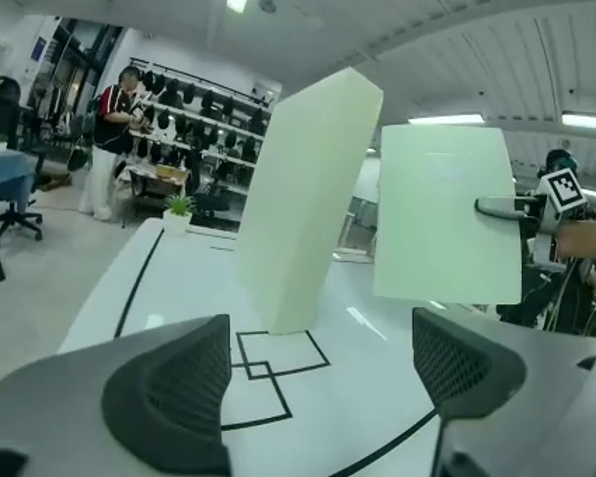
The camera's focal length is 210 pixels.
What is the depth value of the desk at (147, 279)?
A. 0.06 m
B. 0.28 m
C. 0.10 m
D. 0.16 m

B

Distance from the desk at (147, 279) to point (340, 131)?
A. 0.73 m
B. 1.10 m
C. 0.49 m
D. 0.32 m

D

What's the spatial distance between point (290, 41) and point (204, 93)?
A. 1.44 m
B. 0.78 m

A

